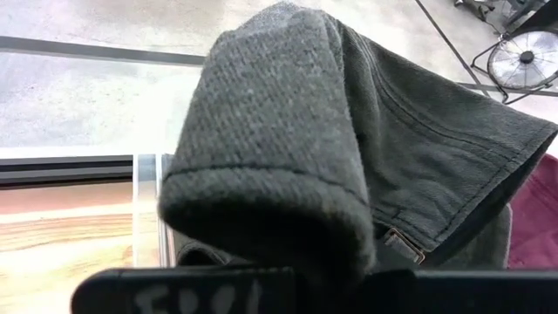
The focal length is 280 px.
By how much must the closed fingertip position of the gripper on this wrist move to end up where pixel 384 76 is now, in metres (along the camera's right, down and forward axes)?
(0.050, -0.067, 0.053)

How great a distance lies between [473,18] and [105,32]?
376.0 cm

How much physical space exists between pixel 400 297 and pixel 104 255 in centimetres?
26.1

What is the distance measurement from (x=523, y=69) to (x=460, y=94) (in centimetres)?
300.1

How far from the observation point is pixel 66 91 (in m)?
1.203

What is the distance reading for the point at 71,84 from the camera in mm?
1227

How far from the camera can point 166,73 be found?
1429 millimetres

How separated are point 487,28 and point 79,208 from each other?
422.5 cm

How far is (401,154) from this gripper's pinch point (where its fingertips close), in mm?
84

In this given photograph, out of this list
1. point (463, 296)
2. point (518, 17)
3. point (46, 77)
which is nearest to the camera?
point (463, 296)

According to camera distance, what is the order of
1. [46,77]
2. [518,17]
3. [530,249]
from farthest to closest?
[518,17] > [46,77] > [530,249]

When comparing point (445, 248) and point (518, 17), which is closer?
point (445, 248)

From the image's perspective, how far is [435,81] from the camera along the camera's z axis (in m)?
0.163

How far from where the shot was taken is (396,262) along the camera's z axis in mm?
61

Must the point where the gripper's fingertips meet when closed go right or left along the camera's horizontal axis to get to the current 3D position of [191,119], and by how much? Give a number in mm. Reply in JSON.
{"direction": "left", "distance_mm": 32}

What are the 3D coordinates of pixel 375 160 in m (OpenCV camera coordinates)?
(0.054, 0.001, 0.162)

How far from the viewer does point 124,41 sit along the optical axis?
1.440 metres

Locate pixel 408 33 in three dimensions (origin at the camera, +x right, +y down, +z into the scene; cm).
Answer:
(114.1, -113.2, 251.9)

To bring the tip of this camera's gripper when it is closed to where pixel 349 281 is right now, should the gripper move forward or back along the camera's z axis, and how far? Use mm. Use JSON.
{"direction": "back", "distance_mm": 48}

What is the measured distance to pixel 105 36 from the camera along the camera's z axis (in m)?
1.419

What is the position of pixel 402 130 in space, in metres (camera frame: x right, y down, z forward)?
(0.070, -0.017, 0.164)

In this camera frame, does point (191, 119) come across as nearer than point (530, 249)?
Yes

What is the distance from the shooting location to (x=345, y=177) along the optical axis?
0.064m

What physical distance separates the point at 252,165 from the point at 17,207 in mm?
273

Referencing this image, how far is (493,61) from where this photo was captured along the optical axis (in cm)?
248.7

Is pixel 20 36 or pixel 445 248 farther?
pixel 20 36

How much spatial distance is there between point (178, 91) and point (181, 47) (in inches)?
12.68
